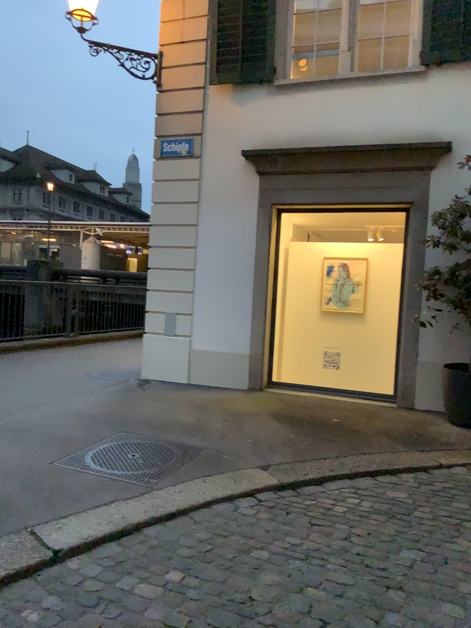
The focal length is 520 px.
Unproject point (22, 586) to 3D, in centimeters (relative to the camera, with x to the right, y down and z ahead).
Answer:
(-94, 124, 231)

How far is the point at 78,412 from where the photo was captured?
15.5 feet

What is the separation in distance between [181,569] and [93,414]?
248 cm

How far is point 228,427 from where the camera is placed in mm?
4590

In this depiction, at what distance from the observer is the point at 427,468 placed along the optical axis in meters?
3.85

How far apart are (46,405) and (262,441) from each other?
2091mm

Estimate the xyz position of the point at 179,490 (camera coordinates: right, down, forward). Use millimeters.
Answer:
(-346, 1146, 3248)

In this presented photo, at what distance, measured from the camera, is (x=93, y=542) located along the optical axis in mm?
2639

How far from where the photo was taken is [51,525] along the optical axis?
276 cm

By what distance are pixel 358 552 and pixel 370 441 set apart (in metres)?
1.82

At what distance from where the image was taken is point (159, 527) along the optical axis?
2.82 metres

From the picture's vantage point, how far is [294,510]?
3066 millimetres

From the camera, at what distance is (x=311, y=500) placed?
3.21 m

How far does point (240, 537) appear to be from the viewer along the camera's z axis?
2732 mm

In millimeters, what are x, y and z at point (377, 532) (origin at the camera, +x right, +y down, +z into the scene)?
(777, 1222, 2822)
